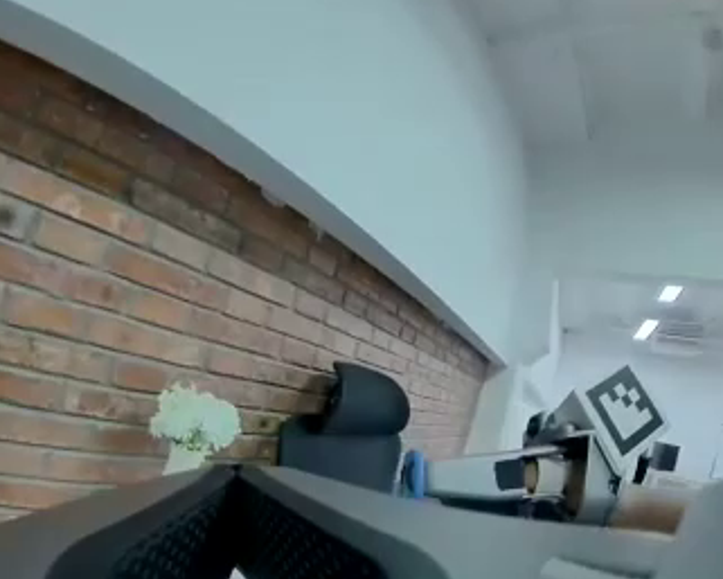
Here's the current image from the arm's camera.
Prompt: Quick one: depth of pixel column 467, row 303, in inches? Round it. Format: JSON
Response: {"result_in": 53}

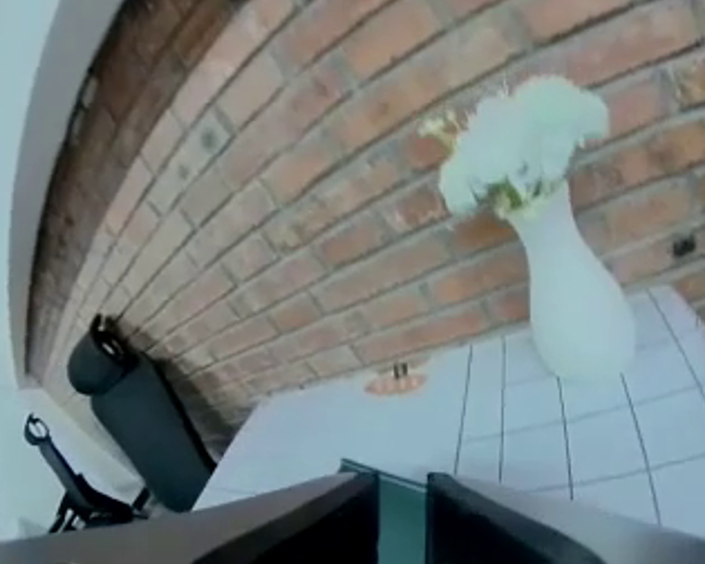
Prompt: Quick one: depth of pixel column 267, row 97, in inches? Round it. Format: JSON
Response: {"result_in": 16}

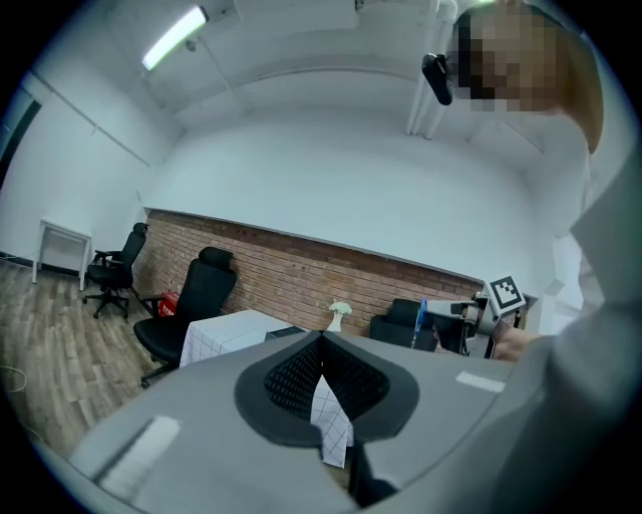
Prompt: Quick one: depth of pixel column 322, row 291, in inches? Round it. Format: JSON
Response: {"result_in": 44}

